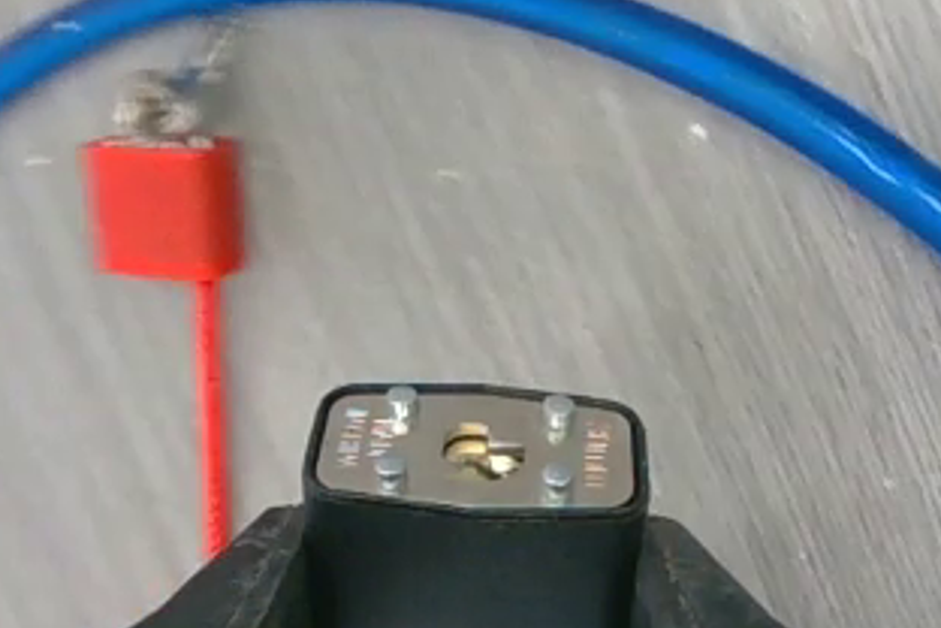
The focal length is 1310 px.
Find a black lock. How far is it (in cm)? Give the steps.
Pixel: (472, 481)
Edge pixels: (306, 547), (637, 547)
Apparent span = 637 - 306 = 331 px
Physical span: about 3.2 cm
Distance from the camera = focal length * physical span / apparent span = 1310 * 3.2 / 331 = 12.7 cm
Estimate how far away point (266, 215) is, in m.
0.307
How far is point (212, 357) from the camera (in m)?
0.315
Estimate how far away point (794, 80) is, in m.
0.238
